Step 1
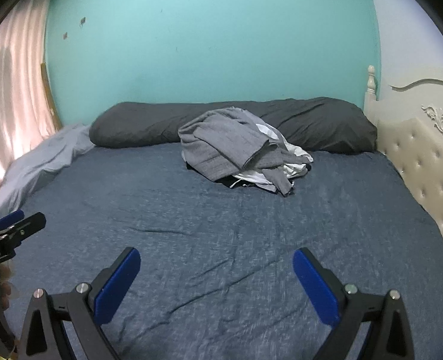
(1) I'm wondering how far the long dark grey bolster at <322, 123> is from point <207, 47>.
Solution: 74.5 cm
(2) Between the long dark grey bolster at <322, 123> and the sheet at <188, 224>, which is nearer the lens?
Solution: the sheet
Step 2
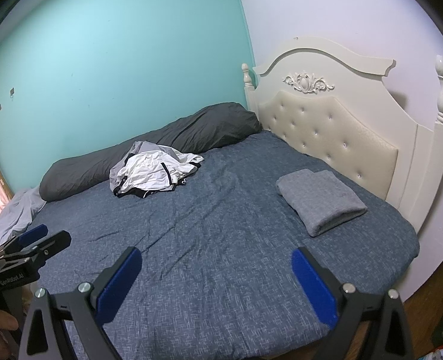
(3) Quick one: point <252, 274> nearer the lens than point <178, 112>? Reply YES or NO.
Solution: YES
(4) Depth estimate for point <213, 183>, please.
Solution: 88.8 cm
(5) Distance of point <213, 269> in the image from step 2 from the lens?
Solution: 46.6 cm
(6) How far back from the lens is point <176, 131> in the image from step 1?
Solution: 94.0 cm
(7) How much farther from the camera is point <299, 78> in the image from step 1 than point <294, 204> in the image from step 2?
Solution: 31.6 cm
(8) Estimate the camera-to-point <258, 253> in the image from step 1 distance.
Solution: 42.6 cm
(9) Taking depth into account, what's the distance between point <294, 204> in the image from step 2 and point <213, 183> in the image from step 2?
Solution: 42.9 cm
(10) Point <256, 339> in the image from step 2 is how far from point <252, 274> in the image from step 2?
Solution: 18.2 cm
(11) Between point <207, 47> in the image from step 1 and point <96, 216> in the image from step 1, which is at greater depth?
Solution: point <207, 47> in the image from step 1
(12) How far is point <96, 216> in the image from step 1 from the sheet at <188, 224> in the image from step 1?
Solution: 35.2 cm
